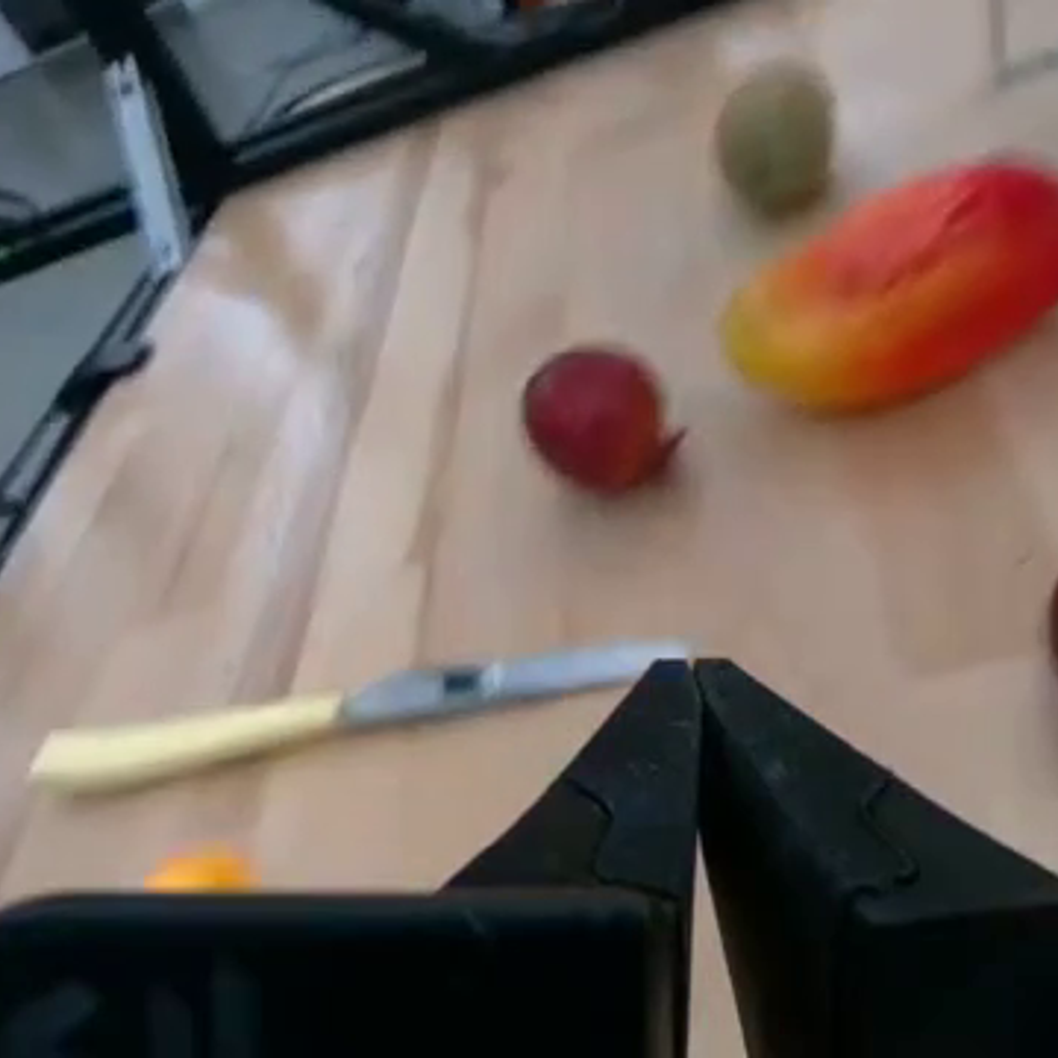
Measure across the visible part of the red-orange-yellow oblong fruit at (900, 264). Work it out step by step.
Actual span ≈ 6.5 cm
Opposite edges: (861, 201), (969, 372)
Span in pixels = √((969 - 861)² + (372 - 201)²) = 202 px
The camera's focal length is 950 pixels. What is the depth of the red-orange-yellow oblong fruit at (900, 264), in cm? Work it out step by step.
Depth = focal length · actual span / span in pixels = 950 · 6.5 / 202 = 30.6 cm
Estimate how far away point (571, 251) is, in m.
0.469
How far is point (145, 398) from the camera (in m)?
0.526
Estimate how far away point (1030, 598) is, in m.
0.245
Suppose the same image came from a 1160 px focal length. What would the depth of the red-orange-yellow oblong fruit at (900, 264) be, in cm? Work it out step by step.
Depth = focal length · actual span / span in pixels = 1160 · 6.5 / 202 = 37.3 cm
